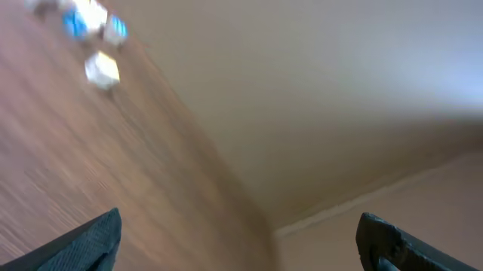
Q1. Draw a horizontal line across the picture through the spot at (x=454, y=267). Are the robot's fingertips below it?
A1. No.

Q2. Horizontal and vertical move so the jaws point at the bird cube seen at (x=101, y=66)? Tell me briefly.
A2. Move the gripper 19.4 cm to the left and 1.7 cm up.

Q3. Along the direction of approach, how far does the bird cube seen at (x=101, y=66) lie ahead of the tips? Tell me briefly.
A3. 27.5 cm along the approach axis.

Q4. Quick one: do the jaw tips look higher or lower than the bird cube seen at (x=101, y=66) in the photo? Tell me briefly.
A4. The jaw tips are lower in the photo.

